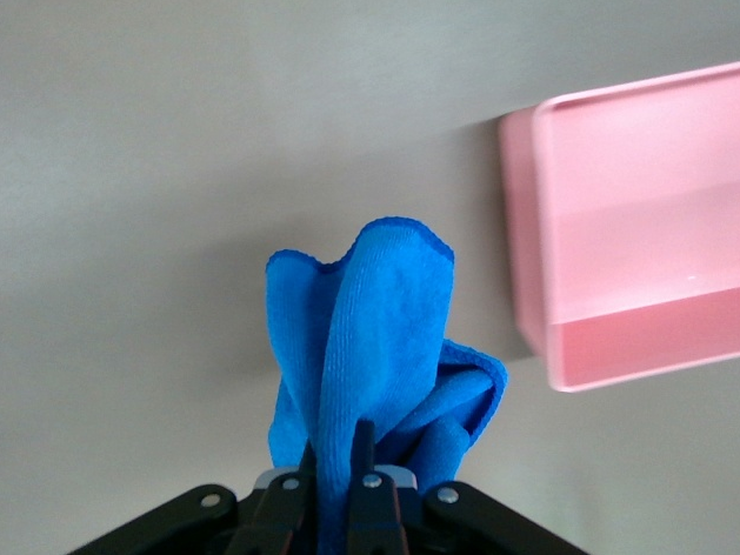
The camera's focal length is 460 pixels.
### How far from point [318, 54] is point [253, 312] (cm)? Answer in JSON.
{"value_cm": 23.6}

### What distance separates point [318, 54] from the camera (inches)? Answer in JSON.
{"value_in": 14.6}

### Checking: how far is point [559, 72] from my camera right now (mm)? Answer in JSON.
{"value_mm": 386}

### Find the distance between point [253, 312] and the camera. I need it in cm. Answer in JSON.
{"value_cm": 43.9}

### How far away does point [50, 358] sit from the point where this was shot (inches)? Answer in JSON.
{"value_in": 17.3}

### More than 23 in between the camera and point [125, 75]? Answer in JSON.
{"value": false}

